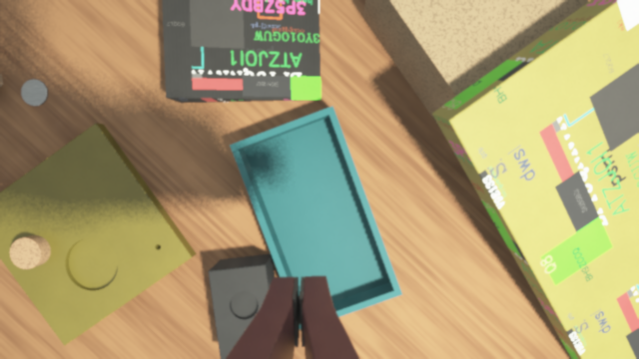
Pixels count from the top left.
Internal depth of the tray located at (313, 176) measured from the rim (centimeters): 1.9cm
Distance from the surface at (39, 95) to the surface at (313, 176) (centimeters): 20.7cm
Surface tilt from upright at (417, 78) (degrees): 0°
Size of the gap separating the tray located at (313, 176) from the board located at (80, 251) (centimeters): 5.7cm
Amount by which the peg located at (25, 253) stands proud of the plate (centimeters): 1.0cm
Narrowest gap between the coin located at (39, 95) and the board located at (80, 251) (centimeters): 3.7cm
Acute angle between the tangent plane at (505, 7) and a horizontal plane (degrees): 0°
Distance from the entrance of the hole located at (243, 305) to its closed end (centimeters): 0.4cm
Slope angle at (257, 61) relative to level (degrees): 15°
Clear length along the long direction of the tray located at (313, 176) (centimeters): 12.7cm
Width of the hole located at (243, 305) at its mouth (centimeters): 1.9cm
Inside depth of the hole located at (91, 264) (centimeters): 0.4cm
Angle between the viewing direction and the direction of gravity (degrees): 4°
